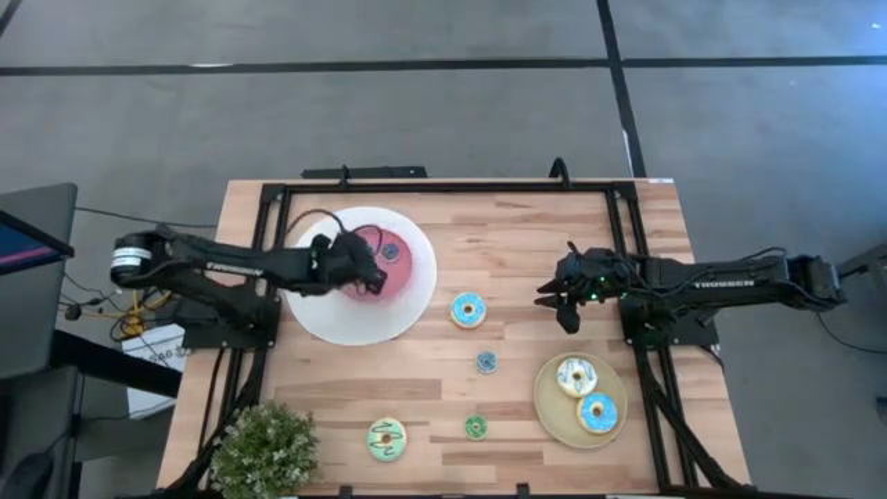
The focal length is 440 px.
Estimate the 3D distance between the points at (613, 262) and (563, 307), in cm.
14.2
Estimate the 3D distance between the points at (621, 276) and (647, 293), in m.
0.054
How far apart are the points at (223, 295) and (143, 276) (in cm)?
20.0
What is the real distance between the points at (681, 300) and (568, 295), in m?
0.218
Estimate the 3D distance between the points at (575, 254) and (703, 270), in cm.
25.6
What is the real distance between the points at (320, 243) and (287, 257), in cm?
16.9
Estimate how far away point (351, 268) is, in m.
0.816
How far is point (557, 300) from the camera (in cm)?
91.6
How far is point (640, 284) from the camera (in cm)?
82.6
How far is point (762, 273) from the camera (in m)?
0.730
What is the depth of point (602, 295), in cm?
88.4
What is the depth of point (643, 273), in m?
0.828
